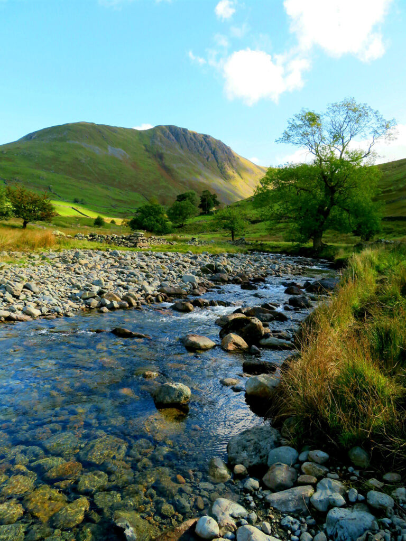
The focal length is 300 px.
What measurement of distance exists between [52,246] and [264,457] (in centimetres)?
2212

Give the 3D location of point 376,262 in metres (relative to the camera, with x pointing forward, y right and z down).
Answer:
(14.34, 8.17, -0.39)

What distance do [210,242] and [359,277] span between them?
36.7 meters

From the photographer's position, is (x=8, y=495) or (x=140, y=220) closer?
(x=8, y=495)

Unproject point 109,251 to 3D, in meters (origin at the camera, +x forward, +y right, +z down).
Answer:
(24.25, -7.42, -1.49)

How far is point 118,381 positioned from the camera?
619 centimetres

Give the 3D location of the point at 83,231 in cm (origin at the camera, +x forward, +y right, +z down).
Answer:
(4641, -1822, -599)

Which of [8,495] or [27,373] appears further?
[27,373]

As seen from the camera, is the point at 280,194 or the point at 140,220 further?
the point at 140,220

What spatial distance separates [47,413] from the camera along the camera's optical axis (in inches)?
195

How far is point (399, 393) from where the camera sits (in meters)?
3.83

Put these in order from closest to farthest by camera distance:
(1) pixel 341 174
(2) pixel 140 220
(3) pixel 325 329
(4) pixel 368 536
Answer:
(4) pixel 368 536 → (3) pixel 325 329 → (1) pixel 341 174 → (2) pixel 140 220

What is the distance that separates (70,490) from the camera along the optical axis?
136 inches

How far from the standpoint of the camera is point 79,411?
5051mm

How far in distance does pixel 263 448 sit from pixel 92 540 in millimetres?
2218

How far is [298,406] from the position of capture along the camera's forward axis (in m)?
4.34

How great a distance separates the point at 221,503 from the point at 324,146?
38.3 metres

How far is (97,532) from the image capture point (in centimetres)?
297

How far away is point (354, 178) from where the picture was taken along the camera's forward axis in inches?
1286

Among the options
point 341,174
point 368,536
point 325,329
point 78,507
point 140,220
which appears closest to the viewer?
point 368,536

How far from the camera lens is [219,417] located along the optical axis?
5.12m

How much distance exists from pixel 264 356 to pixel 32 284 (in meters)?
9.50

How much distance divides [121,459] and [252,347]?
468 centimetres
